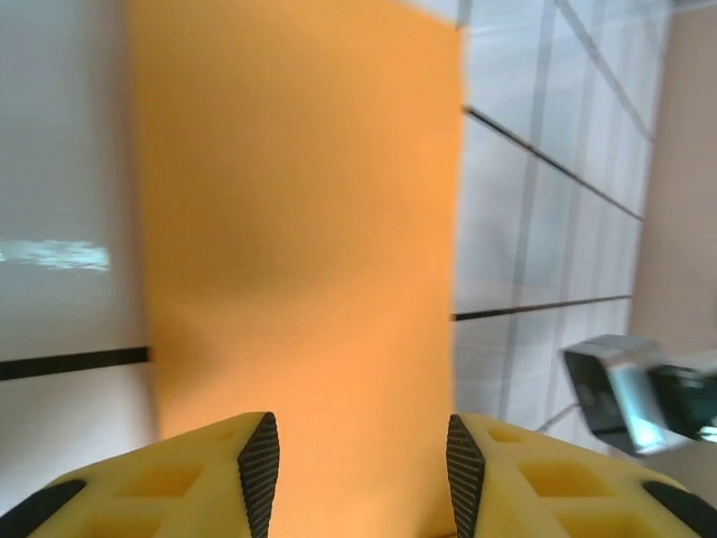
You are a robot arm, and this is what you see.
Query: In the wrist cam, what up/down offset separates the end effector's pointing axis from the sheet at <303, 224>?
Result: 2.3 cm up
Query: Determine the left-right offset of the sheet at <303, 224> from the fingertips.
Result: 1.9 cm left
